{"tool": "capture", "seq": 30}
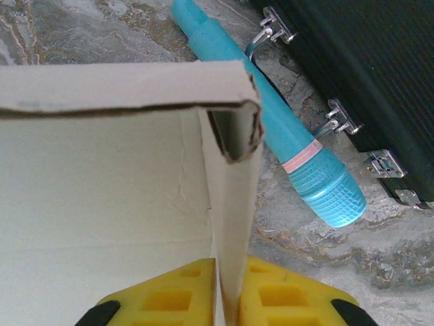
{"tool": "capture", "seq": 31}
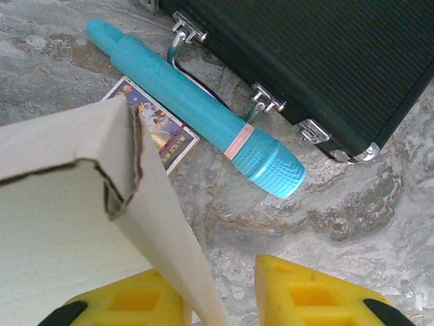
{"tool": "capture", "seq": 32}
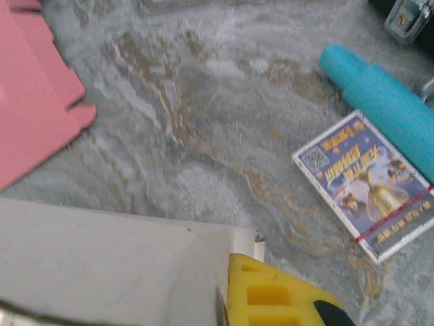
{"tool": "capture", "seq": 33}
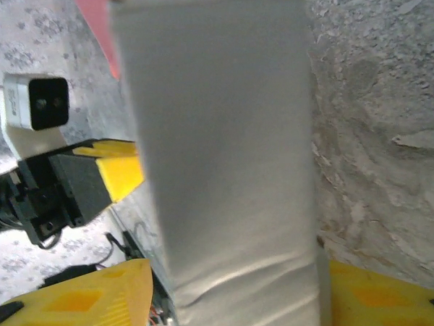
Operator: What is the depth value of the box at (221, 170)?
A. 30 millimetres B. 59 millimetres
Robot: B
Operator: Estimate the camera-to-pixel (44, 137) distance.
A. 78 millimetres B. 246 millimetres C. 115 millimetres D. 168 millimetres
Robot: B
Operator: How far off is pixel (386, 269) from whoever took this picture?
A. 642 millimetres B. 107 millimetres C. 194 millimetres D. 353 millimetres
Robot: B
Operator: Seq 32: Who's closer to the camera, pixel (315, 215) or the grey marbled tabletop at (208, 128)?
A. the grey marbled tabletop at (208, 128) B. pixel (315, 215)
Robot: B
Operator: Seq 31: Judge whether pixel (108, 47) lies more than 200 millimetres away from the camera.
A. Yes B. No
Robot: A
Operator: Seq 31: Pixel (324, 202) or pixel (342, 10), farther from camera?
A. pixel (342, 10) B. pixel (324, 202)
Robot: B
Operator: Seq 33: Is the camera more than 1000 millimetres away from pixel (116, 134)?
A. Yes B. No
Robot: B
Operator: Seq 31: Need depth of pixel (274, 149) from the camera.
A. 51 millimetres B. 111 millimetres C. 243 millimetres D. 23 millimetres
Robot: C
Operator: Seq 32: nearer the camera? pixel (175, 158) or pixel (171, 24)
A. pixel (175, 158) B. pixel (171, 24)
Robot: A
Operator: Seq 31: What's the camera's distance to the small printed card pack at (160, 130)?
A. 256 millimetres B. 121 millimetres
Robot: A
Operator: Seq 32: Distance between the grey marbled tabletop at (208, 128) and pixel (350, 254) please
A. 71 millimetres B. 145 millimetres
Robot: B
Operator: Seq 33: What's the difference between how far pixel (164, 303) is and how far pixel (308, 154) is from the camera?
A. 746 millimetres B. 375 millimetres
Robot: B
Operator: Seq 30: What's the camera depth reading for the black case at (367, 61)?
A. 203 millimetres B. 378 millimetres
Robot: A
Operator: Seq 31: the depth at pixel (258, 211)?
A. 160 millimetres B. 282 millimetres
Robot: B
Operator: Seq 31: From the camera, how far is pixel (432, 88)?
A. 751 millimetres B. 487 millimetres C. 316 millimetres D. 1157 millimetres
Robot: C
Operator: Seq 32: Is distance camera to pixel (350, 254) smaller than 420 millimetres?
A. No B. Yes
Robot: B
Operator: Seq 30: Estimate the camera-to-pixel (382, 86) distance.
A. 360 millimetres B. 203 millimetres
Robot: B
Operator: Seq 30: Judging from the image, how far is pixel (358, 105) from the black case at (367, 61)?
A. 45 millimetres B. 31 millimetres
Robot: B
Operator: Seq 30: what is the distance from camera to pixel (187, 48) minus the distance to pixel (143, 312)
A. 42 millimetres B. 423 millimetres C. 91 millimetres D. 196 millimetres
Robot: D
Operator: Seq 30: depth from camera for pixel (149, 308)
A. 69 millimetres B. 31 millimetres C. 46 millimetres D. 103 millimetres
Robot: A
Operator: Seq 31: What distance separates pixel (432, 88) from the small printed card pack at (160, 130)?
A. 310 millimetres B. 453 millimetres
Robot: A
